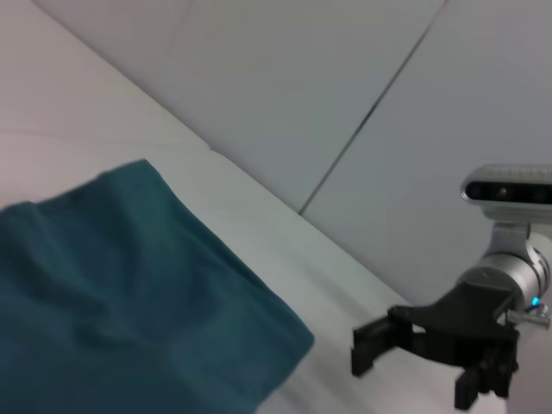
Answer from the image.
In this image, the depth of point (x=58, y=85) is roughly 28.4 inches.
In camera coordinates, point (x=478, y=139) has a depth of 31.2 inches.
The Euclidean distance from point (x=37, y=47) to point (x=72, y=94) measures 6.2 inches.
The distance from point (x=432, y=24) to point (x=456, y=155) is 7.9 inches.
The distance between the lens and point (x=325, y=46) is 34.1 inches.
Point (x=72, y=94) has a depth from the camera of 28.7 inches.
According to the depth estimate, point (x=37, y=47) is 32.2 inches from the camera.
